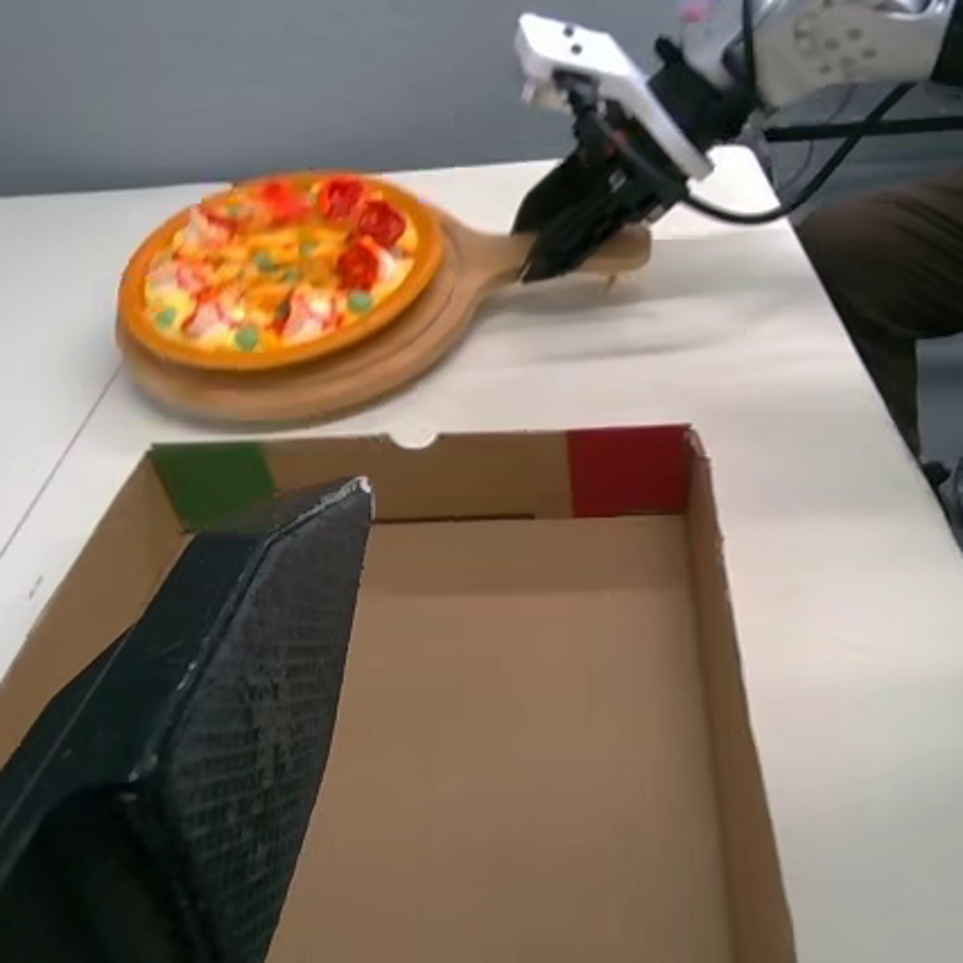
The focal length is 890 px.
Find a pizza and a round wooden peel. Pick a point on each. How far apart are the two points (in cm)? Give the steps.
Pizza: pixel (274, 267), depth ≈ 46.3 cm
Round wooden peel: pixel (335, 385), depth ≈ 41.4 cm
Gap in the image plane ≈ 7.9 cm
Depth gap = 46.3 - 41.4 = 4.9 cm
Distance = sqrt(gap in the image plane^2 + depth gap^2) = sqrt(7.9^2 + 4.9^2) = 9.3 cm
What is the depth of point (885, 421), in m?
0.41
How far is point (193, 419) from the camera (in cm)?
42.8
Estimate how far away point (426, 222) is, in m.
0.47
